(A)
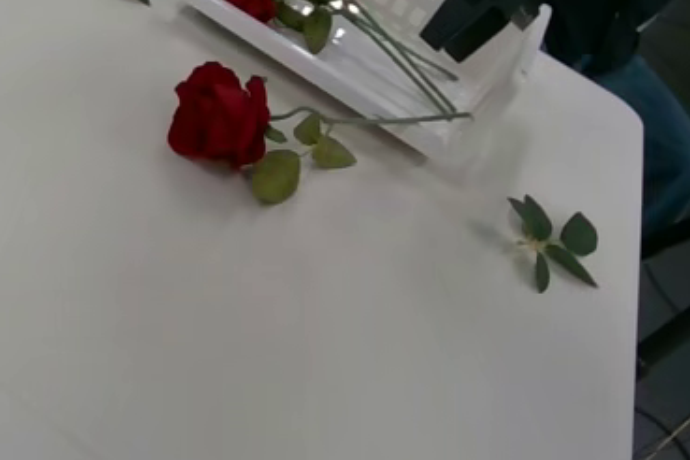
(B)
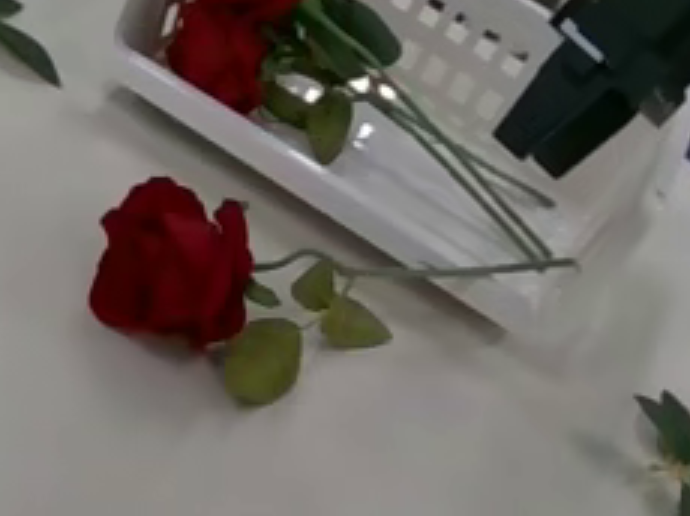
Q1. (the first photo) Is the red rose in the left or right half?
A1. left

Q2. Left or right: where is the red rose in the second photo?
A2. left

